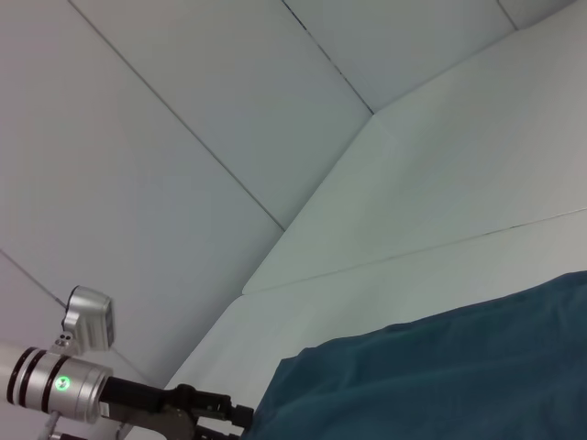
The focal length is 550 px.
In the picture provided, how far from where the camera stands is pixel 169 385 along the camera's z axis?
0.920 meters

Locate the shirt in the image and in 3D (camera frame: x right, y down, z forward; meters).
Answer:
(459, 368), at (0.125, 0.114, 0.437)

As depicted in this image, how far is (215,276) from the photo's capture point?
1.056m

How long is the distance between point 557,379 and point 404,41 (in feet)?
3.015

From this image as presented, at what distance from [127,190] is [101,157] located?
7.2 centimetres

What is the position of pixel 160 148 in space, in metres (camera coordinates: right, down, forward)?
(-0.258, -0.138, 1.045)

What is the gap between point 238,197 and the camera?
3.638 ft

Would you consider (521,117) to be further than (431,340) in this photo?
Yes

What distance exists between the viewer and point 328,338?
2.112 ft

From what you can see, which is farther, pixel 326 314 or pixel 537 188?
pixel 326 314

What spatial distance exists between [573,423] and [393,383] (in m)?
0.170

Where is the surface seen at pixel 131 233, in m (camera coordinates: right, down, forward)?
(-0.297, 0.021, 0.991)

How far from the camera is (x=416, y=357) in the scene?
0.484 meters

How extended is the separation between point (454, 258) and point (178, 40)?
762 mm

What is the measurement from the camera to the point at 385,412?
0.463 meters

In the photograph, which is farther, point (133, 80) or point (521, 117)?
point (133, 80)

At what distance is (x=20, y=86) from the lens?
938mm

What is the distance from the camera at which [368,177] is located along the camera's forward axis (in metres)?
1.001
